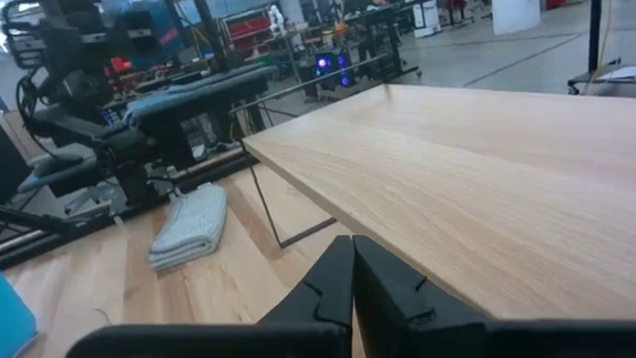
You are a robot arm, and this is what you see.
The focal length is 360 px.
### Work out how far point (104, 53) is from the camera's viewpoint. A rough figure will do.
Approx. 53 centimeters.

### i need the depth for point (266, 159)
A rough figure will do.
Approx. 33 centimeters.

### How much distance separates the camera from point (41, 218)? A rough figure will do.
Approx. 64 centimeters.

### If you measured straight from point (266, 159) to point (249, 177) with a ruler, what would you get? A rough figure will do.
Approx. 41 centimeters.

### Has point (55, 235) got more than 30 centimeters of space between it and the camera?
Yes.

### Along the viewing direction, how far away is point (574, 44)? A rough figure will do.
Approx. 405 centimeters.

